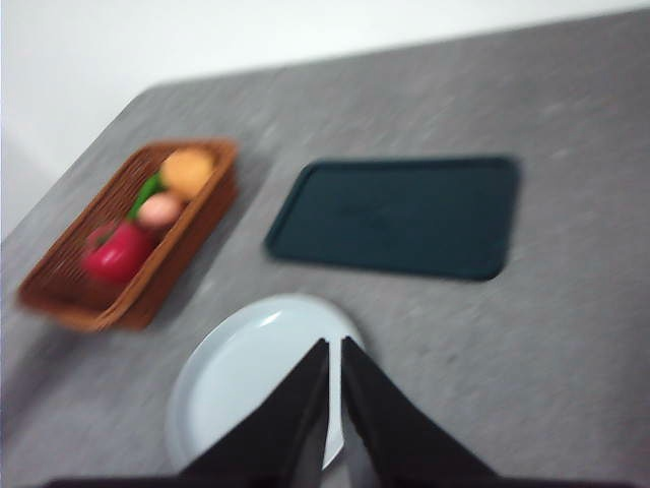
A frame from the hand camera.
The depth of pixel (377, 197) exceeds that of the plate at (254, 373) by 9.3 centimetres.
